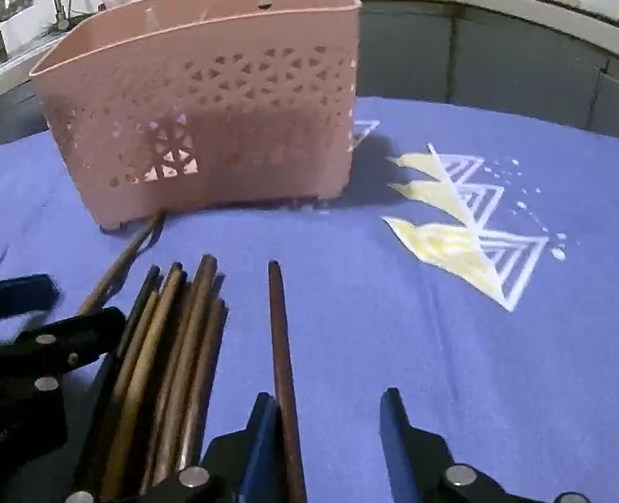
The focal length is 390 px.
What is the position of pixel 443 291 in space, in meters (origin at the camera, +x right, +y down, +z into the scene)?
(0.057, 0.016, 0.157)

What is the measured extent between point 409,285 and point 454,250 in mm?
33

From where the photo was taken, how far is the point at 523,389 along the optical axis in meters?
0.12

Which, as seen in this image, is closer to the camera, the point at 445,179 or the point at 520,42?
the point at 445,179

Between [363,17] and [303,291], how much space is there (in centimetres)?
69.8

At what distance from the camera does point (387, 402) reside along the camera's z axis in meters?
0.11

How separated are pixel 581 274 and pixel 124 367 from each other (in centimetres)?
21.4

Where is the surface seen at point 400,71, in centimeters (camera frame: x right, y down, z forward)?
(18.9, -39.6, 75.7)

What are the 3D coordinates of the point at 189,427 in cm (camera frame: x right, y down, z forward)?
(-4.2, 5.8, 11.7)

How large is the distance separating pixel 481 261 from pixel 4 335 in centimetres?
24.9

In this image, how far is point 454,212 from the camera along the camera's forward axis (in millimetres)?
198

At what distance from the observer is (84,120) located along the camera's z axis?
16.3 cm

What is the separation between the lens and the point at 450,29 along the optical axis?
2.339 ft

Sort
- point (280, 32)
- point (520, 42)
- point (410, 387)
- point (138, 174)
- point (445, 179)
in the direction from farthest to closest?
point (520, 42)
point (445, 179)
point (138, 174)
point (280, 32)
point (410, 387)

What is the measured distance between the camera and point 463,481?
67mm

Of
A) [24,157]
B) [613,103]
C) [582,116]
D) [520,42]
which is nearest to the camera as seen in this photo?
[24,157]

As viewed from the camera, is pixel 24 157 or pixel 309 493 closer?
pixel 309 493

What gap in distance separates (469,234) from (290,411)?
12.5cm

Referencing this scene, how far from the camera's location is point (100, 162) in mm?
181

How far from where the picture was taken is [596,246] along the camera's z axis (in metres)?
0.18

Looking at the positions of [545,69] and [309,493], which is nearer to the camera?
[309,493]

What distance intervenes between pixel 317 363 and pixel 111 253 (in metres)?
0.13

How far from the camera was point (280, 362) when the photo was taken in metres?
0.14
